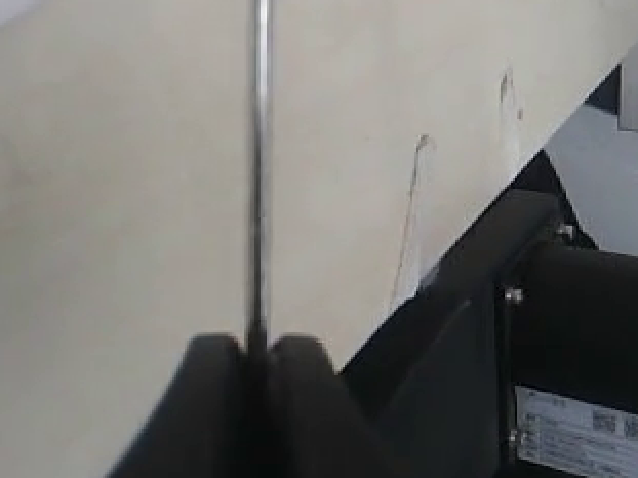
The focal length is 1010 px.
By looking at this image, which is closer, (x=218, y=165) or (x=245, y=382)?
(x=245, y=382)

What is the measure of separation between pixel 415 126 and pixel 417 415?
112 millimetres

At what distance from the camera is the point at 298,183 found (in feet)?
1.052

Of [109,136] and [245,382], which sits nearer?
[245,382]

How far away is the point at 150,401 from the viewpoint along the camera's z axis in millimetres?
264

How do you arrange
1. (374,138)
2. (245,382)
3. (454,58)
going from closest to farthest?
1. (245,382)
2. (374,138)
3. (454,58)

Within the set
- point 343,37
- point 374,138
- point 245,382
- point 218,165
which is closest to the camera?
point 245,382

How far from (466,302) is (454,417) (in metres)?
0.049

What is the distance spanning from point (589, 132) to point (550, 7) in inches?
42.04

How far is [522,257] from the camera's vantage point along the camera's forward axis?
0.449m

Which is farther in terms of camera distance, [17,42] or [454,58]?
[454,58]

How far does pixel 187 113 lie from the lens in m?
0.262

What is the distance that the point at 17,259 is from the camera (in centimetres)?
21.4

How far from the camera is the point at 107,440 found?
0.250 m

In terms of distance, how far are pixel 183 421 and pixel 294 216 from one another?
0.227m

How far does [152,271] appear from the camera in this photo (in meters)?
0.258

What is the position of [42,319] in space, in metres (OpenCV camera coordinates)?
(-0.061, 0.018, 0.224)

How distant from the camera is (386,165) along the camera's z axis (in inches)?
14.89

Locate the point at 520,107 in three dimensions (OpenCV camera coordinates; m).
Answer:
(0.101, -0.066, 0.514)

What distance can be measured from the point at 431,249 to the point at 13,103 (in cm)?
25.1

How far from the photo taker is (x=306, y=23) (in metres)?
0.313

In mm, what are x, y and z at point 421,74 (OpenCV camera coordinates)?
(41, -65, 398)

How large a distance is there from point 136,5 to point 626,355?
0.274m
